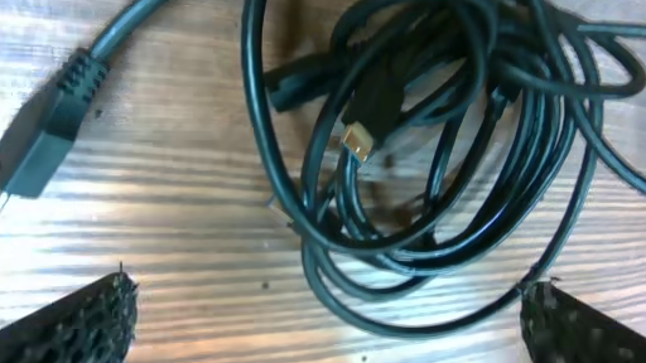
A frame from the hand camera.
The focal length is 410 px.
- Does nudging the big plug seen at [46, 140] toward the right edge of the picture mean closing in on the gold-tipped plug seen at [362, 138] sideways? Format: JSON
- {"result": "yes"}
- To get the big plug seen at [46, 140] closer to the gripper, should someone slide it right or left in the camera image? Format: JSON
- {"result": "right"}
